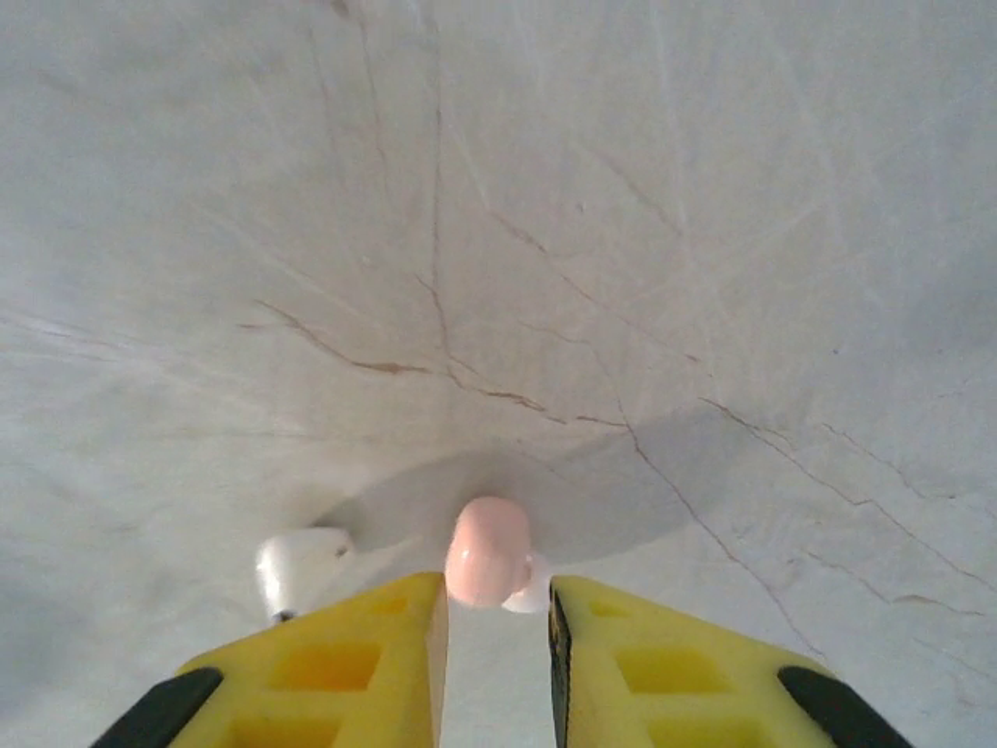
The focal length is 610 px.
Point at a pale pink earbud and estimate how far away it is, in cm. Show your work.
Position in the image: (496, 569)
Opposite edges: (493, 607), (505, 499)
Size in pixels = sqrt((505 - 493)^2 + (607 - 499)^2) = 109 px
True size ≈ 2.0 cm
Depth = focal length * true size / size in pixels = 610 * 2.0 / 109 = 11.2 cm
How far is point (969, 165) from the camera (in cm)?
10.5
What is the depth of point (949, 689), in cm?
16.6
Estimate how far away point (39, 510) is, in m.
0.107
